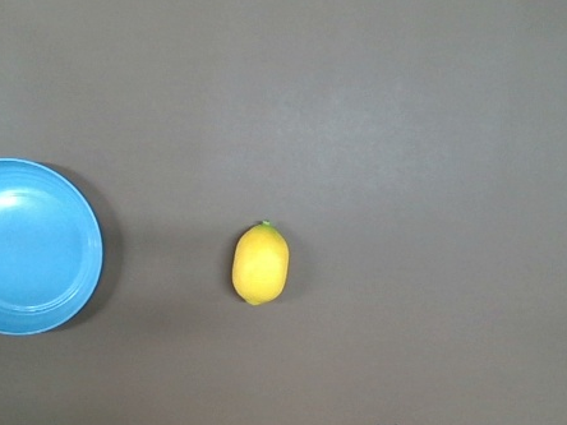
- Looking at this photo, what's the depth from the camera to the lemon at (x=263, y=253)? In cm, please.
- 51.6 centimeters
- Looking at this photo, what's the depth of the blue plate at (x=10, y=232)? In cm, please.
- 56.1 centimeters
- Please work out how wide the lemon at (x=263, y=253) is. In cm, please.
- 5.7 centimeters
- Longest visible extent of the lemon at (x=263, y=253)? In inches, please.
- 3.4 inches
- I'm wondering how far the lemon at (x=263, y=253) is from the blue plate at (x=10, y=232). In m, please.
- 0.293 meters
